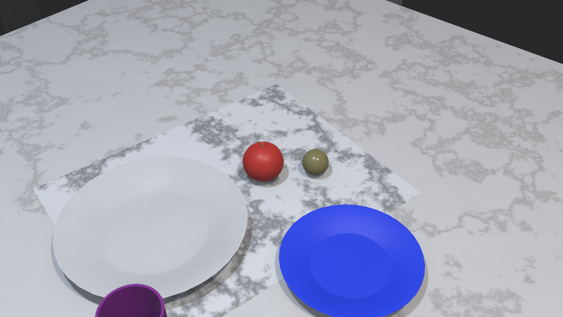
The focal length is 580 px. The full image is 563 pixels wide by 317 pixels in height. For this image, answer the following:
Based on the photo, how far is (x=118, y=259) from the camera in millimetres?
747

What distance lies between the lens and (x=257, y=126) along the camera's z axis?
958 mm

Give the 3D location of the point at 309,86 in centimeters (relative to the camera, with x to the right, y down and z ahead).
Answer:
(5.1, -13.1, 104.6)

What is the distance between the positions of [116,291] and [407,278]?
344mm

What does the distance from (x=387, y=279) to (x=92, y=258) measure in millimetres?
377

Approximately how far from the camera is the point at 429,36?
1177 mm

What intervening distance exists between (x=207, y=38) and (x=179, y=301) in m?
0.63

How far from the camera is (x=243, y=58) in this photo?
111.6 cm

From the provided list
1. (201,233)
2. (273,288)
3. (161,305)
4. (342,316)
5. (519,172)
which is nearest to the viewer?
(161,305)

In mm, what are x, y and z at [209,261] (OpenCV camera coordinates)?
(-91, 130, 731)

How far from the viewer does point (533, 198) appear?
32.72 inches

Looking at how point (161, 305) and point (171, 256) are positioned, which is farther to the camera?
point (171, 256)

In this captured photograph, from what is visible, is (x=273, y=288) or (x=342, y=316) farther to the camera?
(x=273, y=288)

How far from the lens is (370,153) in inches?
35.67

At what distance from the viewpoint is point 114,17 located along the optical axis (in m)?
1.24

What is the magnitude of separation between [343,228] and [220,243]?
16.6cm

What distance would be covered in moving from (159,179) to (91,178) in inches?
4.26

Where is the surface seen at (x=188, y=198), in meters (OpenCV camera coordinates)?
(-0.134, 0.057, 0.829)

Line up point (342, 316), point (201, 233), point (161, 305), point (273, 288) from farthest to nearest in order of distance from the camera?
point (201, 233), point (273, 288), point (342, 316), point (161, 305)

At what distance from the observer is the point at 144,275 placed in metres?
0.73

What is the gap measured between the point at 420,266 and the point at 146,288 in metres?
0.33

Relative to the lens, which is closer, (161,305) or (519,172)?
(161,305)

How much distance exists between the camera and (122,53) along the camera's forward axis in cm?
113.4
